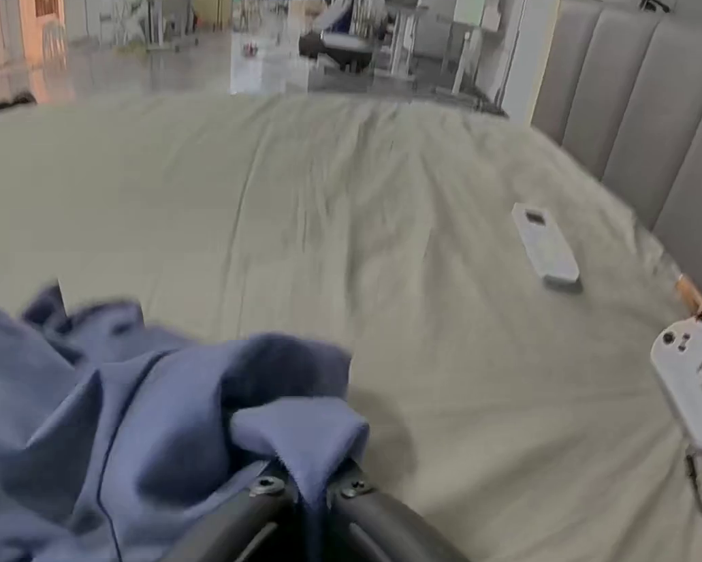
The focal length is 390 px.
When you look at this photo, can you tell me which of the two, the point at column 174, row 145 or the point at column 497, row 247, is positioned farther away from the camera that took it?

The point at column 174, row 145.

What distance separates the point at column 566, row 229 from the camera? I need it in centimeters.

46.0 cm.

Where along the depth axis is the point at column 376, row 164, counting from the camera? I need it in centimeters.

51.9 cm.

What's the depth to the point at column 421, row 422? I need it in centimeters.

23.4 cm.

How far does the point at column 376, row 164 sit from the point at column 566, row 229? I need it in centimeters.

27.2 cm.

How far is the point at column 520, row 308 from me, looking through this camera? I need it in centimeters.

33.0 cm.

